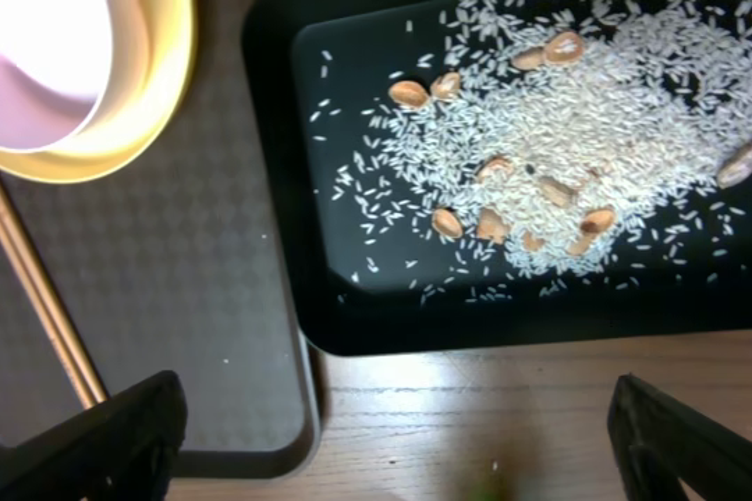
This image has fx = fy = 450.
how should the end effector move to reach the plate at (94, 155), relative to itself
I need it in millimetres. Use a full sentence.
=> The end effector reaches the plate with its fingertips after moving 176 millimeters to the left, 12 millimeters up and 189 millimeters forward.
Am I, at my fingertips, closer than 300 millimeters to the black tray at (362, 319)?
=> yes
